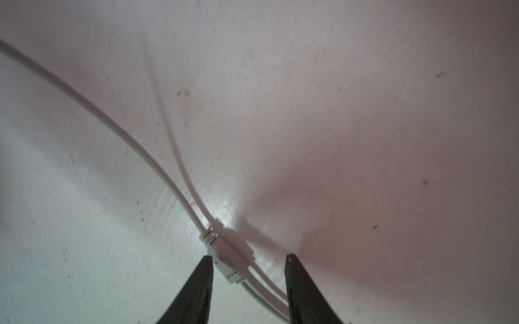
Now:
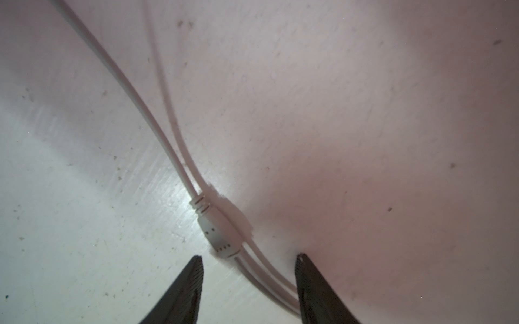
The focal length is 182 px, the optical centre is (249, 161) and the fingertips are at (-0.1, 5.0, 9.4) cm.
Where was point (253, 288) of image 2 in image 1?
[263, 310]
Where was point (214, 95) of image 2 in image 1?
[211, 144]
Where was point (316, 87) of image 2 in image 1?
[292, 129]
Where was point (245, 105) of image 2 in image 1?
[236, 150]
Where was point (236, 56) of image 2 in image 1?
[225, 112]
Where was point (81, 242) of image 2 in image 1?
[116, 277]
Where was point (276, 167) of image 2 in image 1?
[269, 198]
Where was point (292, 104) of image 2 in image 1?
[275, 145]
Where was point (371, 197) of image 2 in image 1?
[356, 217]
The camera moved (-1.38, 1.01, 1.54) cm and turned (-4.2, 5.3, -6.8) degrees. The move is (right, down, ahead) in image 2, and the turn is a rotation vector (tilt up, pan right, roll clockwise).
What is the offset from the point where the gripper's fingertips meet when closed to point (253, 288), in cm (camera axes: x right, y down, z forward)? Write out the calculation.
Same point in image 1: (263, 310)
Lens distortion: small
With the camera's turn undone = (263, 310) rotated by (4.2, -5.3, 6.8) degrees = (230, 289)
Disparity in x = 230 - 253 = -23 px
Pixels from centre = 230 - 249 = -19 px
Depth = (focal length * move right - pixels from centre * move ahead) / disparity = (182 * (-1.38) - (-19) * 1.54) / (-23) = (-251.16 - (-29.26)) / (-23) = -221.9 / (-23) = 9.6 cm
Right of the camera ~ 0.2 cm
Down from the camera ~ 6.4 cm
Offset = (right, down, depth) - fingertips = (0.2, 6.4, 9.6) - (-0.1, 5.0, 9.4) = (0.3, 1.4, 0.2) cm
Would the fingertips close on that exact spot? maybe
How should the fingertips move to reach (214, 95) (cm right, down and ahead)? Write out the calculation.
Same point in image 1: (211, 144)
Lens distortion: small
With the camera's turn undone = (211, 144) rotated by (4.2, -5.3, 6.8) degrees = (196, 124)
Disparity in y = 124 - 95 = 29 px
Pixels from centre = 124 - 161 = -37 px
Depth = (focal length * move down - pixels from centre * move ahead) / disparity = (182 * 1.01 - (-37) * 1.54) / 29 = (183.82 - (-56.98)) / 29 = 240.8 / 29 = 8.3 cm
Right of the camera ~ -1.6 cm
Down from the camera ~ -2.8 cm
Offset = (right, down, depth) - fingertips = (-1.6, -2.8, 8.3) - (-0.1, 5.0, 9.4) = (-1.5, -7.8, -1.1) cm
Would the fingertips close on that exact spot? no
